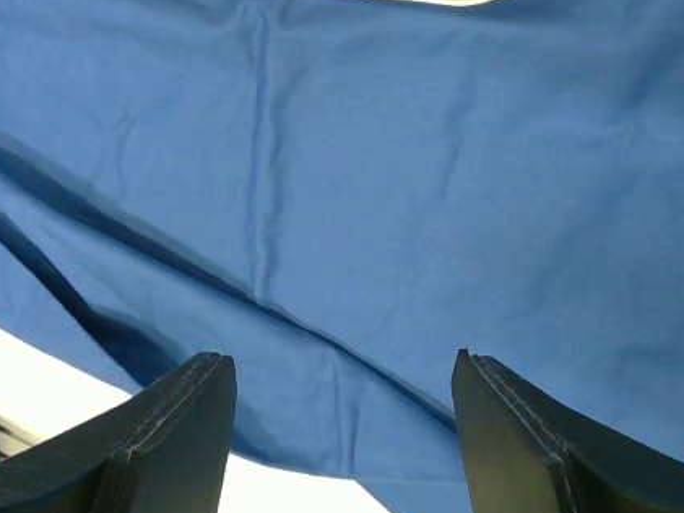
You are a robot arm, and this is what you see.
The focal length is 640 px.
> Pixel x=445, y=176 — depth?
29.5 centimeters.
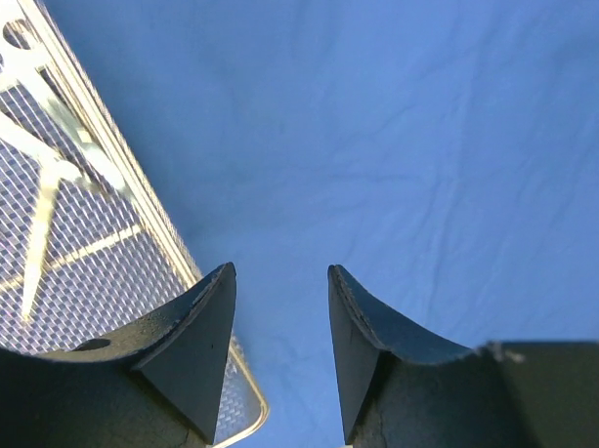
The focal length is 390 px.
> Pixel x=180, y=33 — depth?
23.4 centimeters.
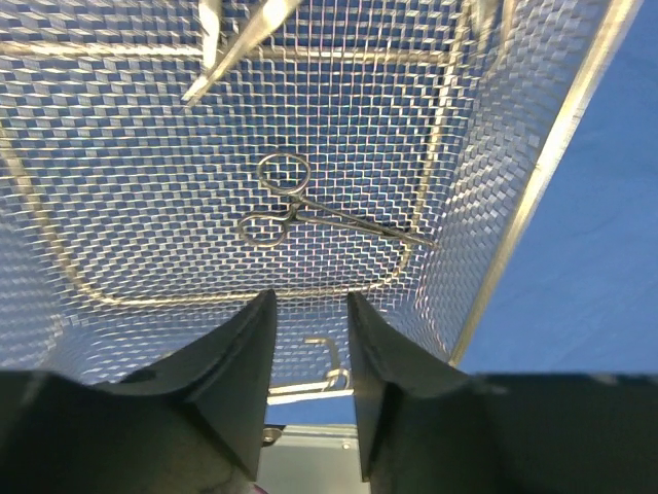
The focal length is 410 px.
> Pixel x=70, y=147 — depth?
19.1 centimeters.
